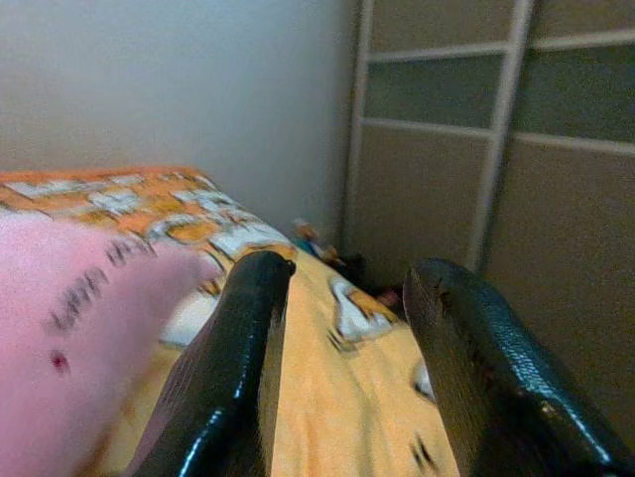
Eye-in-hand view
- What is the true 3D distance from the point at column 250, row 264 to the brown panelled wardrobe located at column 496, row 148 in cm? Round it.
- 102cm
- What's the z-distance of the point at column 150, row 186 from the camera in cm? Round it.
- 107cm
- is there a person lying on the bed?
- no, nobody's there
- Estimate how far from the lens the point at column 229, row 305 is. (in cm) Round it.
- 7cm
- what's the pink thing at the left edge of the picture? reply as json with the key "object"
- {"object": "pillow"}
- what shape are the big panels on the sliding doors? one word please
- rectangular
- Say which is more distant from the camera: the brown panelled wardrobe located at column 496, row 148 or the point at column 98, row 359.
- the brown panelled wardrobe located at column 496, row 148
